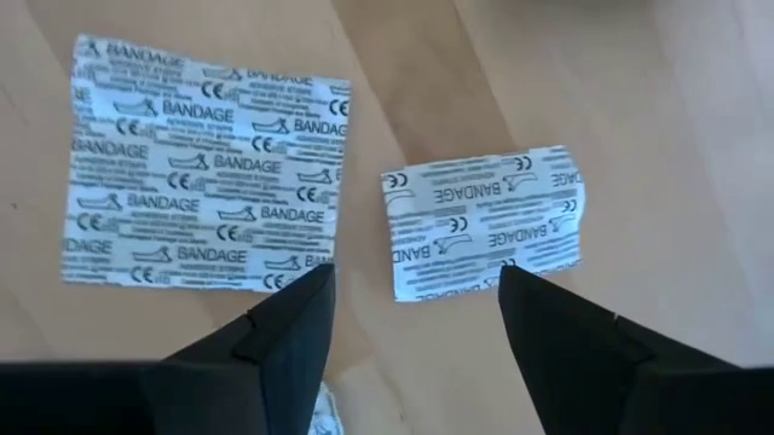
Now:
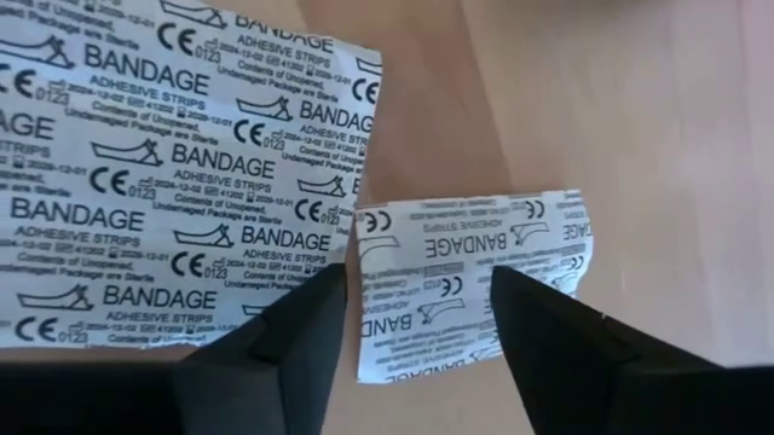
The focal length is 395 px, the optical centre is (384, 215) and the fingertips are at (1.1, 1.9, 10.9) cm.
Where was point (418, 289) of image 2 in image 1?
[431, 226]
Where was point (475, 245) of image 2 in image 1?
[474, 192]
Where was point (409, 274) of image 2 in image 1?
[423, 216]
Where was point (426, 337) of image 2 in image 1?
[443, 264]
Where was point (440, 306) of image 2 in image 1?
[452, 239]
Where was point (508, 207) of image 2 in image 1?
[499, 162]
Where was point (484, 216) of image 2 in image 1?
[479, 171]
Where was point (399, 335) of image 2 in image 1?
[422, 262]
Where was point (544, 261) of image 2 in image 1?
[537, 204]
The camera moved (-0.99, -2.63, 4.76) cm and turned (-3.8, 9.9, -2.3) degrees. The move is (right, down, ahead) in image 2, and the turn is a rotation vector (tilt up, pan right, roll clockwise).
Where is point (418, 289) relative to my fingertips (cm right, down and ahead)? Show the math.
Same point in image 1: (431, 226)
Lens distortion: small
Without the rotation = (431, 226) rotated by (3.8, -9.9, 2.3) degrees = (363, 200)
Shift in y = 200 − 289 = -89 px
Pixels from centre = 200 − 215 = -15 px
Depth = (focal length × move down − pixels from centre × move ahead) ÷ shift = (395 × (-2.63) − (-15) × 4.76) ÷ (-89) = (-1038.85 − (-71.4)) ÷ (-89) = -967.45 ÷ (-89) = 10.9 cm
Right of the camera = (x − centre x) × depth ÷ focal length = (418 − 384) × 10.9 ÷ 395 = 0.9 cm
Down from the camera = (y − centre y) × depth ÷ focal length = (289 − 215) × 10.9 ÷ 395 = 2.0 cm
Offset = (right, down, depth) − fingertips = (0.9, 2.0, 10.9) − (1.1, 1.9, 10.9) = (-0.2, 0.1, 0.0) cm
If I closed now, would that point be between the fingertips? yes
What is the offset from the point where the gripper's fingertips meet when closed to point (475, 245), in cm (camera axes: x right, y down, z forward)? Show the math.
Same point in image 1: (474, 192)
Lens distortion: small
Without the rotation = (474, 192) rotated by (3.8, -9.9, 2.3) degrees = (406, 169)
Shift in y = 169 − 245 = -76 px
Pixels from centre = 169 − 215 = -46 px
Depth = (focal length × move down − pixels from centre × move ahead) ÷ shift = (395 × (-2.63) − (-46) × 4.76) ÷ (-76) = (-1038.85 − (-218.96)) ÷ (-76) = -819.89 ÷ (-76) = 10.8 cm
Right of the camera = (x − centre x) × depth ÷ focal length = (475 − 384) × 10.8 ÷ 395 = 2.5 cm
Down from the camera = (y − centre y) × depth ÷ focal length = (245 − 215) × 10.8 ÷ 395 = 0.8 cm
Offset = (right, down, depth) − fingertips = (2.5, 0.8, 10.8) − (1.1, 1.9, 10.9) = (1.4, -1.1, -0.1) cm
If I closed now, would that point be between the fingertips? maybe
